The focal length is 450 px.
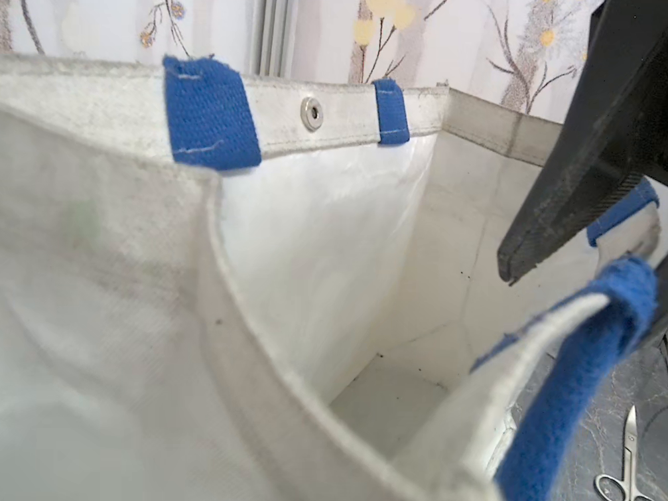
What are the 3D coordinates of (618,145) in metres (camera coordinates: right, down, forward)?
(0.073, -0.025, 0.105)

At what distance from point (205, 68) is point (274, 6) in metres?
0.554

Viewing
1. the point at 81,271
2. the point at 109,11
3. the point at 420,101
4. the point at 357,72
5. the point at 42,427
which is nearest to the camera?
the point at 81,271

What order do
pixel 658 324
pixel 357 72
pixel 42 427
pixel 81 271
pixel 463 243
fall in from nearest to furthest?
pixel 658 324
pixel 81 271
pixel 42 427
pixel 463 243
pixel 357 72

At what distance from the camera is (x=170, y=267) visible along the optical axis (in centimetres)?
9.3

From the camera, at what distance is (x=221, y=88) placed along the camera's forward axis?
0.472ft

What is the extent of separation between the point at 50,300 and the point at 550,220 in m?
0.116

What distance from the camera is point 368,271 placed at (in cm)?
26.6

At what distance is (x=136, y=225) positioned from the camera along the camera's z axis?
9.2cm

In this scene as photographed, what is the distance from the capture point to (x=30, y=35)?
0.457m

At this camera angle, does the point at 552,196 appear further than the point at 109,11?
No

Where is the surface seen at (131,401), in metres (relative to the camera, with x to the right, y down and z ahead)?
(-0.044, 0.032, 0.107)

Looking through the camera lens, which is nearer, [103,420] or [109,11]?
[103,420]

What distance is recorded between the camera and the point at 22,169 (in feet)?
0.313

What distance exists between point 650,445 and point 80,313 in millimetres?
416

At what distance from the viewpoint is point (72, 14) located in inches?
18.82

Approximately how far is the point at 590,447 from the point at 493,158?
23.5cm

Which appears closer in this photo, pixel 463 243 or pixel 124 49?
pixel 463 243

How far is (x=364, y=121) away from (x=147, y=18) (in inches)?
17.43

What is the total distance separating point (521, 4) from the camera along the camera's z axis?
0.517 metres

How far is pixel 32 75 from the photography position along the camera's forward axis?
11.2 cm

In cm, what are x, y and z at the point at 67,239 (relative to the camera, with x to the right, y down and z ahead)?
(-5.3, -0.2, 9.8)

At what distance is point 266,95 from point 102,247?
8.3cm
